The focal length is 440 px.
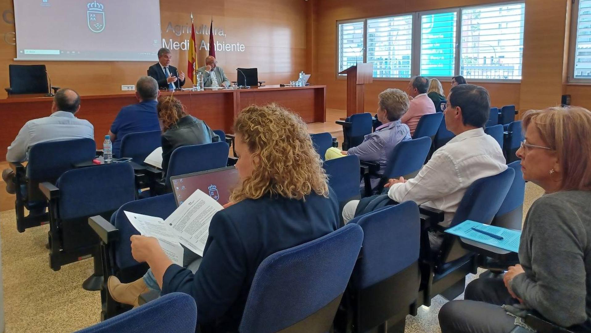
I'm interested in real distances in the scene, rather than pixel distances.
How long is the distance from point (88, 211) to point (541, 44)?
8052mm

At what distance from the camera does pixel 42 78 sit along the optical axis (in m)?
6.61

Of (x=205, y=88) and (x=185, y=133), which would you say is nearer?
(x=185, y=133)

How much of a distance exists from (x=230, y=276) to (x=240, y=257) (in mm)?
60

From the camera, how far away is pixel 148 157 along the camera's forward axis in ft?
11.7

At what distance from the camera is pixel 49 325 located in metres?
2.38

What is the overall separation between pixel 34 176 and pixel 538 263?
3148 millimetres

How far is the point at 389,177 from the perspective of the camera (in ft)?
11.0

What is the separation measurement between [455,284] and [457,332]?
29.6 inches

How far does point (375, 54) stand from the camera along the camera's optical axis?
10695mm

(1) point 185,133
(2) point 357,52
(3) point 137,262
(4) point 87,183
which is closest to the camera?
(3) point 137,262

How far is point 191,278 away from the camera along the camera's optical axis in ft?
4.54

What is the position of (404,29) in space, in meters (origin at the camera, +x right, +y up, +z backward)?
(2.47, 3.10, -10.04)

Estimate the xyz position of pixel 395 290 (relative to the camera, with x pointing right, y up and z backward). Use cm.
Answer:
(40, -49, -178)

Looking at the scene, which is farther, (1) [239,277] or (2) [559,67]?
(2) [559,67]

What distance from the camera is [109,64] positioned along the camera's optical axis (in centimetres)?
808

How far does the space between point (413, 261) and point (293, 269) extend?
0.81m

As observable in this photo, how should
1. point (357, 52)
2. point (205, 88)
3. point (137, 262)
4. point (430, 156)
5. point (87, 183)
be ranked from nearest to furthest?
point (137, 262)
point (87, 183)
point (430, 156)
point (205, 88)
point (357, 52)

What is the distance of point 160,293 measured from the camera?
59.3 inches

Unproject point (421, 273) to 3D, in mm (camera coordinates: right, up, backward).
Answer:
(587, -501, -2072)

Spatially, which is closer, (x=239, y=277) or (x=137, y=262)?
(x=239, y=277)

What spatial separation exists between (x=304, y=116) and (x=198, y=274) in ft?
23.9

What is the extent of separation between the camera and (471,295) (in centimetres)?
188
